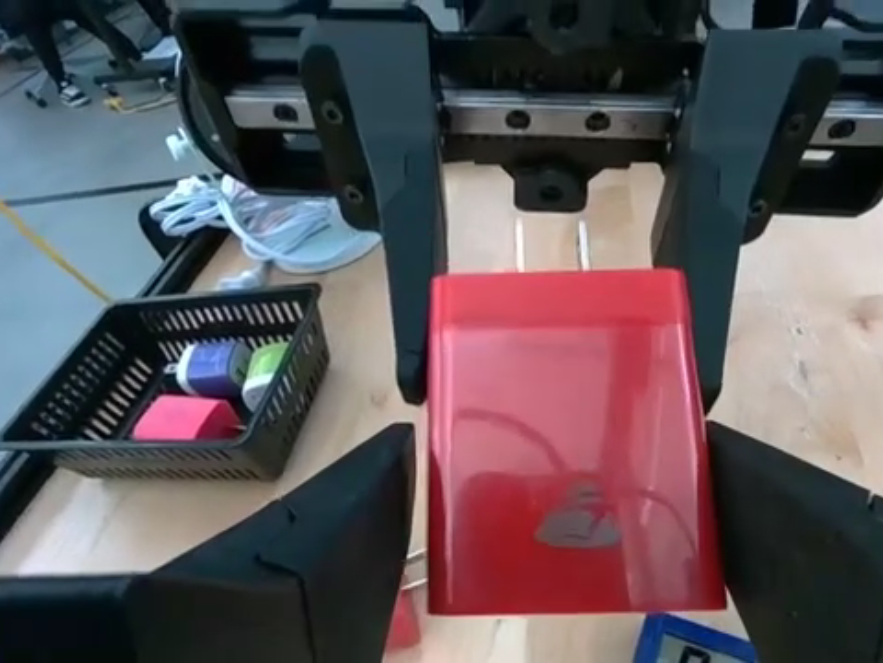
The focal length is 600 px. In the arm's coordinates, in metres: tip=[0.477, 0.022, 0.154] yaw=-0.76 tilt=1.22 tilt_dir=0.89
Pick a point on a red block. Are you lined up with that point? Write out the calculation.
Red block: at (567, 442)
Where the gripper would land if it went straight down: (549, 442)
Gap right in the image ≈ 0.003 m
Gap up in the image ≈ -0.009 m
Image right, in the arm's axes = (cos(yaw), sin(yaw)) = (cos(-0.76), sin(-0.76)) = (0.725, -0.689)
Image up, in the arm's axes = (-sin(yaw), cos(yaw)) = (0.689, 0.725)
Move = gap right · image right + gap up · image up = 0.003 · (0.725, -0.689) + (-0.009) · (0.689, 0.725) = (-0.004, -0.009) m
New position = tip + move = (0.477, 0.022) + (-0.004, -0.009) = (0.473, 0.013) m
Length of the move = √((-0.004)² + (-0.009)²) = 0.010 m
Lined up (within 0.02 m)? 0.010 < 0.02, so yes
